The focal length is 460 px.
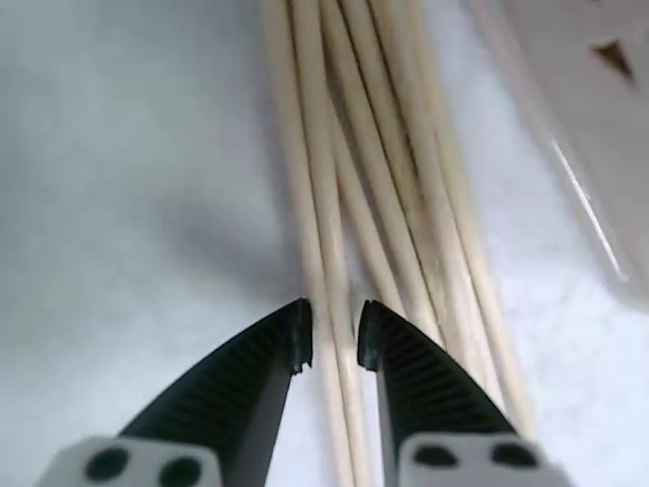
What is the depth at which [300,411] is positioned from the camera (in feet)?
0.534

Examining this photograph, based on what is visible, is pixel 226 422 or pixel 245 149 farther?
pixel 245 149

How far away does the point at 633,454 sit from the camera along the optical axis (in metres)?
0.179

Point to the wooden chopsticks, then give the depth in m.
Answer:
[384,151], 0.137 m

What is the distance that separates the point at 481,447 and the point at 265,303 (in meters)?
0.097

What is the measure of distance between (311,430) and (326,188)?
9.2cm

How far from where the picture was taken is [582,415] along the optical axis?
6.81 inches

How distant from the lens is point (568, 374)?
16.8 cm

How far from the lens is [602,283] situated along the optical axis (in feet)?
0.523

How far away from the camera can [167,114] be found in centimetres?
14.1

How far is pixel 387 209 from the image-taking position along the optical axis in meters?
0.138

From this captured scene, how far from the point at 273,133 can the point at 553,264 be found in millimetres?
104

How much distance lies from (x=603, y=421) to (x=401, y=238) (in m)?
0.112

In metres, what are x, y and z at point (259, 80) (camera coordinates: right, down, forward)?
(-0.023, -0.050, 0.140)

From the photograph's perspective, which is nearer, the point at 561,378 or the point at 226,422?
the point at 226,422

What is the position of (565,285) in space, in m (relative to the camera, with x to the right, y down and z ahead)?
(0.080, 0.014, 0.159)

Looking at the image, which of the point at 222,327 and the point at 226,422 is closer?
the point at 226,422

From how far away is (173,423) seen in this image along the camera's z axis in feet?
0.288
